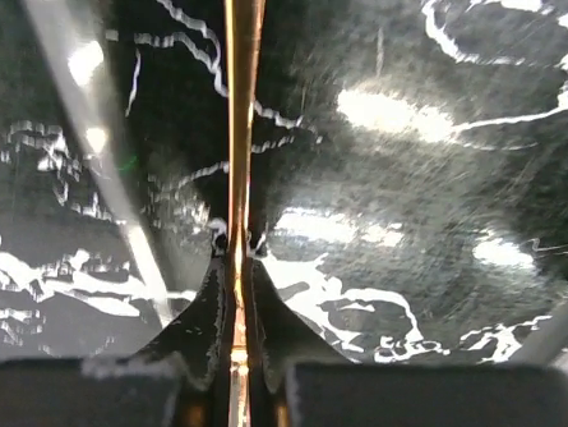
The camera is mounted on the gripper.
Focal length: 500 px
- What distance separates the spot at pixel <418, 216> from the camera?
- Seen from the camera, the spot at pixel <418, 216> lies at a depth of 139 millimeters.
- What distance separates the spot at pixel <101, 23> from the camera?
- Seen from the camera, the spot at pixel <101, 23> lies at a depth of 100 millimeters.
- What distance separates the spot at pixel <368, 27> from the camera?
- Seen from the camera, the spot at pixel <368, 27> lies at a depth of 104 millimeters.
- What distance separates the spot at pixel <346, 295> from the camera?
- Seen from the camera, the spot at pixel <346, 295> lies at a depth of 160 millimeters.
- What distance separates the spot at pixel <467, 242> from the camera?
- Seen from the camera, the spot at pixel <467, 242> lies at a depth of 146 millimeters.
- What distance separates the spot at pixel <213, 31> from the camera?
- Seen from the camera, the spot at pixel <213, 31> lies at a depth of 103 millimeters.
